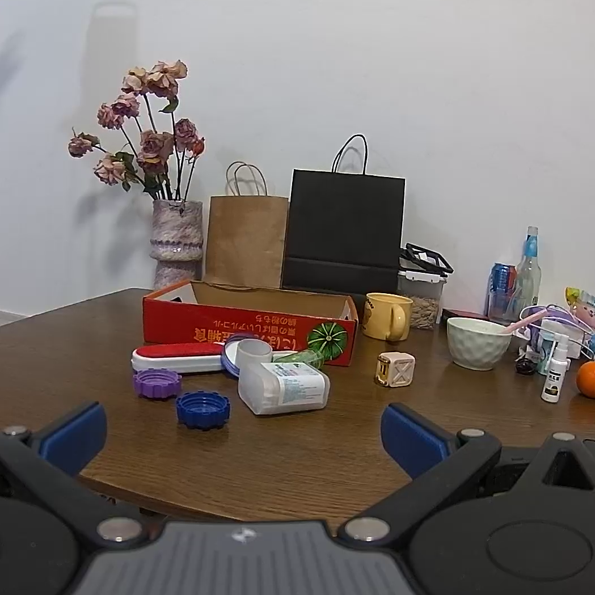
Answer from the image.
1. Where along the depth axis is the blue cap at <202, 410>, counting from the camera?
40.8 centimetres
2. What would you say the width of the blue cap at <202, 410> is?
5.2 centimetres
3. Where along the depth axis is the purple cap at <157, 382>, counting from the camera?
46.0 centimetres
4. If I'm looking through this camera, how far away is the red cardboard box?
63.8 centimetres
